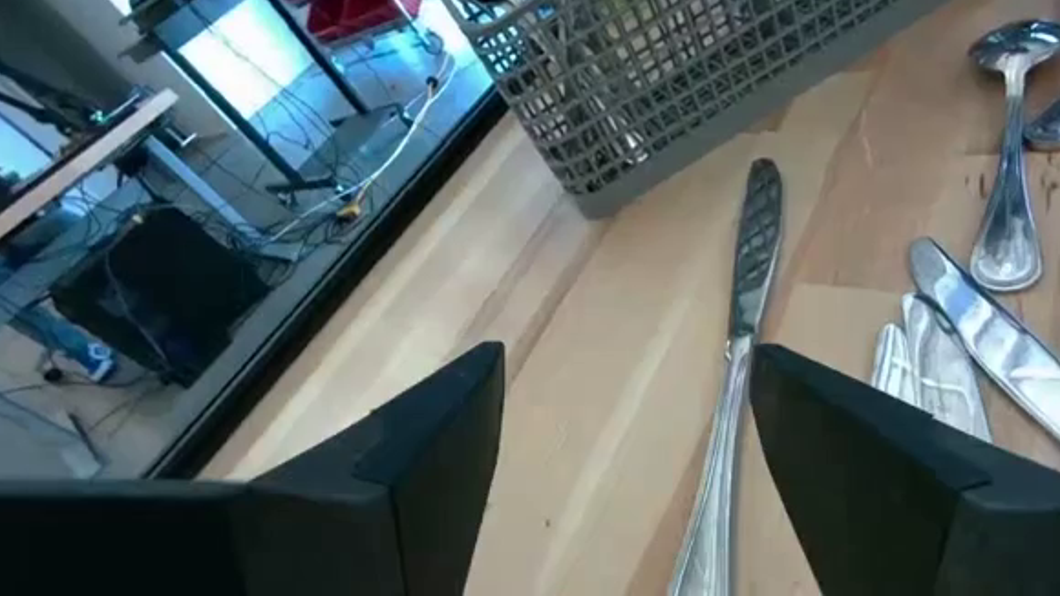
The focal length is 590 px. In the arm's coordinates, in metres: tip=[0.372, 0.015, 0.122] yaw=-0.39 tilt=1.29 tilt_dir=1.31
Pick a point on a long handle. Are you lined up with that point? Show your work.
Long handle: at (748, 304)
Going straight down, the gripper lands: below the image
Gap right in the image ≈ 0.029 m
Gap up in the image ≈ 0.130 m
Image right, in the arm's axes = (cos(yaw), sin(yaw)) = (cos(-0.39), sin(-0.39)) = (0.925, -0.380)
Image up, in the arm's axes = (-sin(yaw), cos(yaw)) = (0.380, 0.925)
Move = gap right · image right + gap up · image up = 0.029 · (0.925, -0.380) + 0.130 · (0.380, 0.925) = (0.076, 0.109) m
Target = tip + move = (0.372, 0.015) + (0.076, 0.109) = (0.448, 0.124) m
Length of the move = √(0.076² + 0.109²) = 0.133 m
Lined up (within 0.02 m)? 0.133 ≥ 0.02, so no
